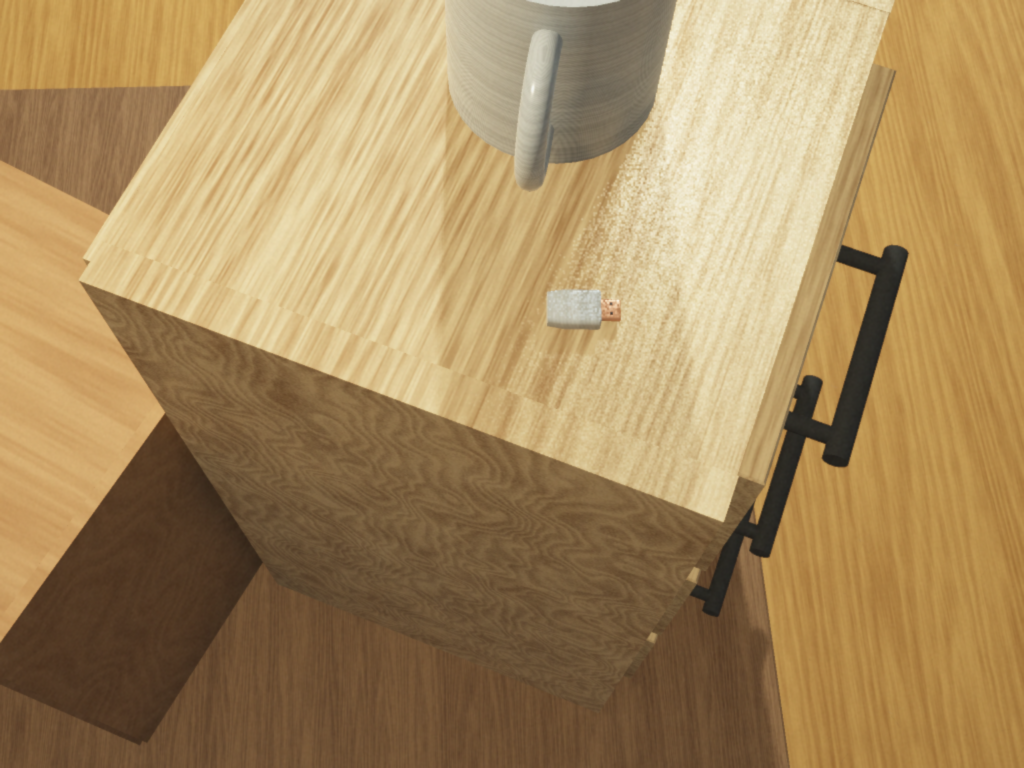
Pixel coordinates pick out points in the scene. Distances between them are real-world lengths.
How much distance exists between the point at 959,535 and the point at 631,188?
122.5 centimetres

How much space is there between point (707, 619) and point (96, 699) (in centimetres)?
39.7

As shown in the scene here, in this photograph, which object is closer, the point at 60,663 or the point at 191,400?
the point at 191,400

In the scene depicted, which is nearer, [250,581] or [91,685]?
[91,685]

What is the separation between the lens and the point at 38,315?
1.877 feet

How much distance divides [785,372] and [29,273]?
1.261 feet

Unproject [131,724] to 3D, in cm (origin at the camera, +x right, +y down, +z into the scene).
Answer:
(-23.4, 20.9, 70.8)

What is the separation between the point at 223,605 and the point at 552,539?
1.245 ft

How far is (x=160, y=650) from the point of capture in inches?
27.36

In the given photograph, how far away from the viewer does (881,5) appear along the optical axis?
1.515ft

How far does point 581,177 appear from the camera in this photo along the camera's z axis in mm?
425

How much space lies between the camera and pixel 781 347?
0.42 m

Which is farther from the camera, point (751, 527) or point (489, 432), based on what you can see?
point (751, 527)

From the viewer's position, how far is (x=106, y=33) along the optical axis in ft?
5.86

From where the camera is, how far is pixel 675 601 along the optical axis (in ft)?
1.85

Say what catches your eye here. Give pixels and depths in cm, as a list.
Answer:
- plug (580,309): 39.5 cm

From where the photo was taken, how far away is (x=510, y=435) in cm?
38.3

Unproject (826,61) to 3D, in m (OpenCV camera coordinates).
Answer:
(0.123, -0.126, 0.450)
